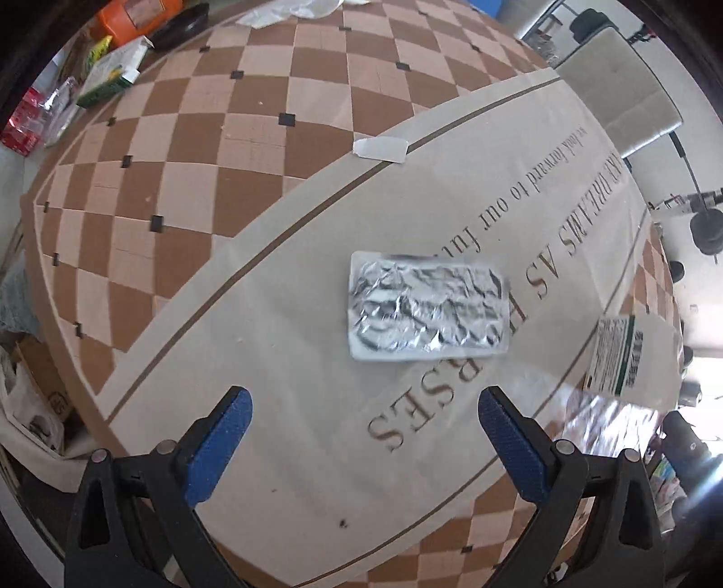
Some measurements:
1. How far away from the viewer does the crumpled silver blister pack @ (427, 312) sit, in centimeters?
17.2cm
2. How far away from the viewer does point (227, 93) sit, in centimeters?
15.3cm
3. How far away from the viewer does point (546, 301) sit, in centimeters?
18.9cm
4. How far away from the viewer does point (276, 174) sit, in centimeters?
15.9cm
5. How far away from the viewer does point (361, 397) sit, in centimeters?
16.5cm
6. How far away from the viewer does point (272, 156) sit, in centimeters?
15.9cm
